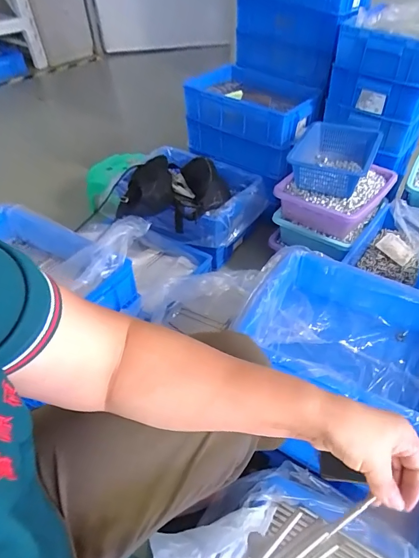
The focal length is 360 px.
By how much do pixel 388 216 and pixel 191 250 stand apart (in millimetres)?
675

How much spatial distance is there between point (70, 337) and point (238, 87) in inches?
55.52

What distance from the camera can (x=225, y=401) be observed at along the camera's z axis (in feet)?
1.040

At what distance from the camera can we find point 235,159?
134.3 cm

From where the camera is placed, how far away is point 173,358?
1.109 feet

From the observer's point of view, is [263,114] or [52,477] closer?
[52,477]

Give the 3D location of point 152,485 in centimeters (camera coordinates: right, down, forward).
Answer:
(-5.9, 22.0, 37.2)

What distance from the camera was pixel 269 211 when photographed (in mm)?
1309

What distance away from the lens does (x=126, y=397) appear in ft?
1.098

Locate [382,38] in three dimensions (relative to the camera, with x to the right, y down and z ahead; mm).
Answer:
(502, -682, 1068)

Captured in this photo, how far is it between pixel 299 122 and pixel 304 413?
3.885ft

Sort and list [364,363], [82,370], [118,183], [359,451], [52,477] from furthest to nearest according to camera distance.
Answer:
[118,183]
[364,363]
[52,477]
[82,370]
[359,451]

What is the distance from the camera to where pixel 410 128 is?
3.713ft

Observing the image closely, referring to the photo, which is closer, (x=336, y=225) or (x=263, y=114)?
(x=336, y=225)

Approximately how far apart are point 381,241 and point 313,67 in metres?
0.615

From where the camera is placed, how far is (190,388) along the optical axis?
1.071 ft

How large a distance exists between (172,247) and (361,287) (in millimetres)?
661

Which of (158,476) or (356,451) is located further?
(158,476)

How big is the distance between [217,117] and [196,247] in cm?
46.6

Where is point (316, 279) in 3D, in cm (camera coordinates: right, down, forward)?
(25.2, 0.5, 82.2)

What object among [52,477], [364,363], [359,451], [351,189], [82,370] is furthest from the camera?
[351,189]

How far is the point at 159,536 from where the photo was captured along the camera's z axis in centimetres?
50.7

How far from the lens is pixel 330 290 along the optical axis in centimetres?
81.0
